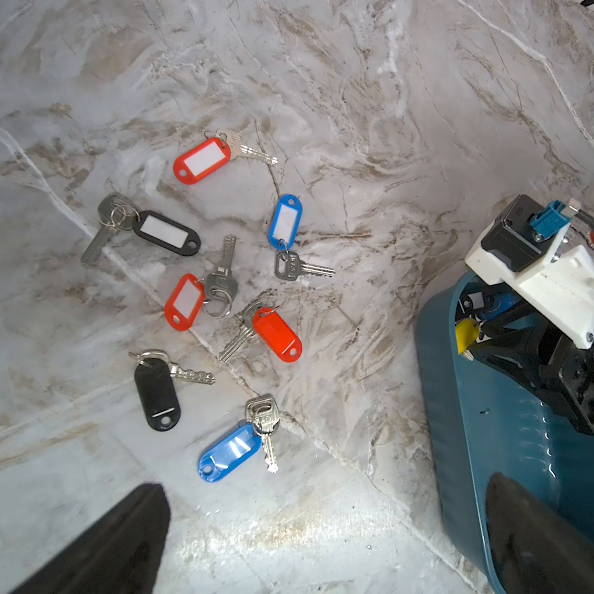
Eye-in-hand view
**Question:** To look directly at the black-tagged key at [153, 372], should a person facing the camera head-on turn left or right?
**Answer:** right

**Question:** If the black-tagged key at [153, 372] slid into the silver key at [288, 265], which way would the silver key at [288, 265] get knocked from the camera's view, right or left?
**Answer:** right

